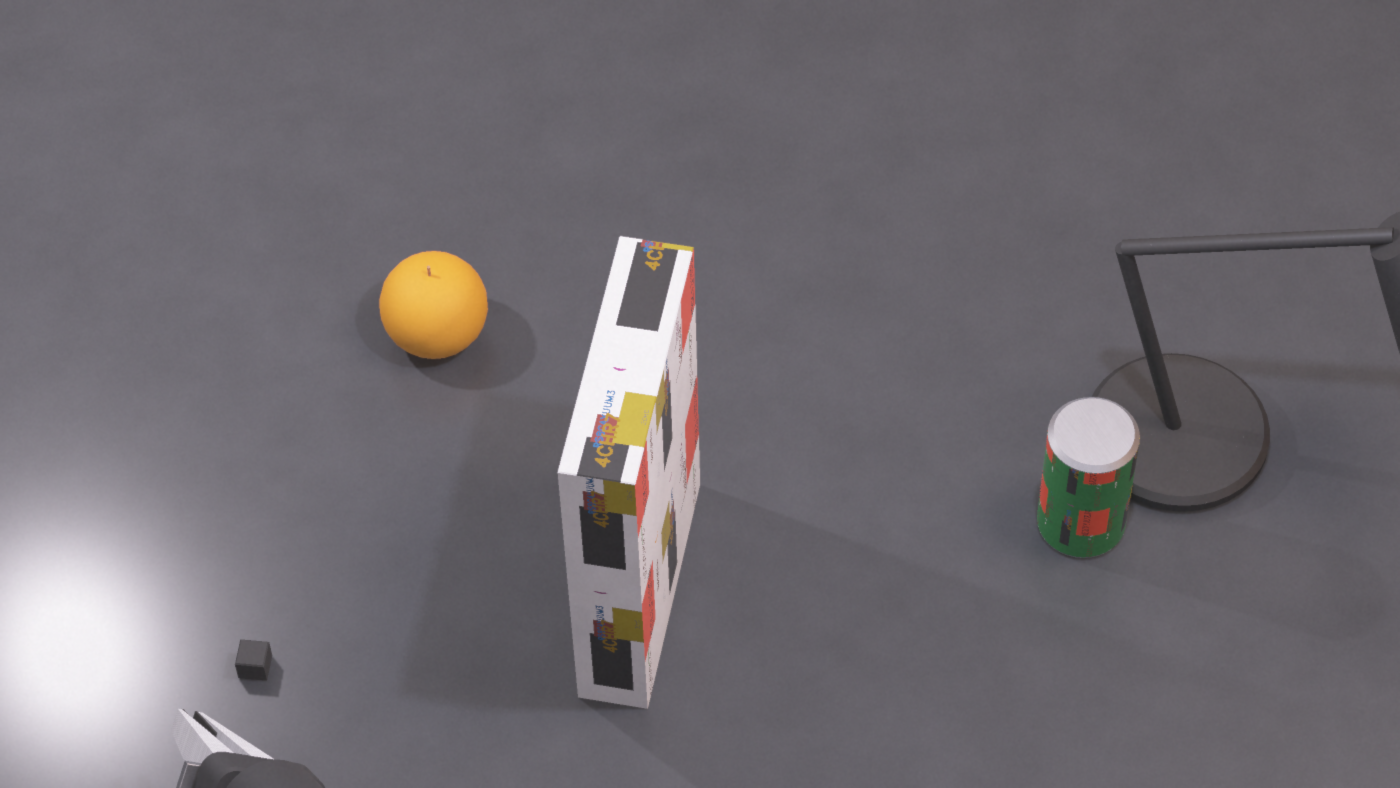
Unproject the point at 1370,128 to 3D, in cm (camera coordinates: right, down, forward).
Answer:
(54.4, -21.5, 270.6)

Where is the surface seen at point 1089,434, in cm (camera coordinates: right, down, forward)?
(27.9, 2.9, 239.2)

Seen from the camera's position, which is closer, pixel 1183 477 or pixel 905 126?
pixel 1183 477

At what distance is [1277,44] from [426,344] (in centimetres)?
76.2

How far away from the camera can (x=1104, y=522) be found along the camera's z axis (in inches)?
95.88

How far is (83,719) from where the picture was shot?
2.41 m

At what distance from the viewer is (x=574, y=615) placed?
2319mm

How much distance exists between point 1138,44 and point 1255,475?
43.9 cm

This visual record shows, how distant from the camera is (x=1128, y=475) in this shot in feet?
7.88

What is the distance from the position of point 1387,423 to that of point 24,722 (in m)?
1.04

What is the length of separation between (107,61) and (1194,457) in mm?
958

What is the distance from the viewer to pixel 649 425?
2.19 meters

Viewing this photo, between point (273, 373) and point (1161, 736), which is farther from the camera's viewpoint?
point (273, 373)

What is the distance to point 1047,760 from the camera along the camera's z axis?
2.38 meters

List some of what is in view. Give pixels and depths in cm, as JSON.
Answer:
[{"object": "block", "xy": [253, 660], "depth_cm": 241.2}, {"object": "box", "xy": [631, 471], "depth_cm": 217.1}]

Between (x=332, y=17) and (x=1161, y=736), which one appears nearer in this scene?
(x=1161, y=736)

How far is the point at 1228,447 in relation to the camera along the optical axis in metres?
2.51

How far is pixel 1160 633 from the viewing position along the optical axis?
7.999 feet
